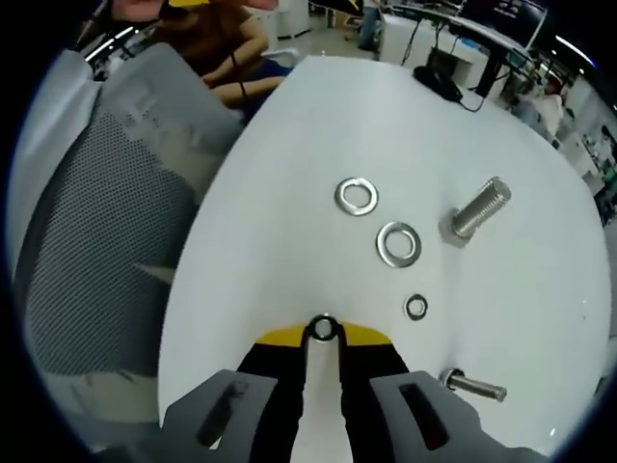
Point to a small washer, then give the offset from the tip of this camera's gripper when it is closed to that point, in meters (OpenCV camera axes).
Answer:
(416,307), offset (0.067, -0.011, 0.001)

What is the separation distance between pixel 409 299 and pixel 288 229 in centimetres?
10.3

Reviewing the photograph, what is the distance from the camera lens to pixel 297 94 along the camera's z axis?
241 mm

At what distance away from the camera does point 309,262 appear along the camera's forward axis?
144 mm

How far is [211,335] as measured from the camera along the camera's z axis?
12.5cm

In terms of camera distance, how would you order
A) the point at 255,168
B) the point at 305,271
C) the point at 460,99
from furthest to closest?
the point at 460,99
the point at 255,168
the point at 305,271

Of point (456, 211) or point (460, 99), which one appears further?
point (460, 99)

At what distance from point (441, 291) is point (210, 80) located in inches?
28.15

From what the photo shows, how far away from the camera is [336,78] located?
10.23 inches

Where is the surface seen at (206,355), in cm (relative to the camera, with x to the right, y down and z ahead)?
(-8.2, 8.9, 11.8)

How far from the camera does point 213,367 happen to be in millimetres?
114

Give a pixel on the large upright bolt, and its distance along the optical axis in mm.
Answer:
[476,211], 109 mm

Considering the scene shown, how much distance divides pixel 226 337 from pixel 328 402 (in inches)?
3.35

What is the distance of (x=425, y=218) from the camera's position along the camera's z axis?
0.154 m

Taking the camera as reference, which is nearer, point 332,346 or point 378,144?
point 332,346

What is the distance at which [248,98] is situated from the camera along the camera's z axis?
0.437 metres

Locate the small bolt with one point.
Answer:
(472, 385)

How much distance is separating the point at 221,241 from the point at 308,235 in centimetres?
7.1

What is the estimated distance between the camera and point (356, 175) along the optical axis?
17.3 cm

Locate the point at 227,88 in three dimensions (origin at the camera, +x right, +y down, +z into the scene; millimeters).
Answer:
(-240, -397, 407)
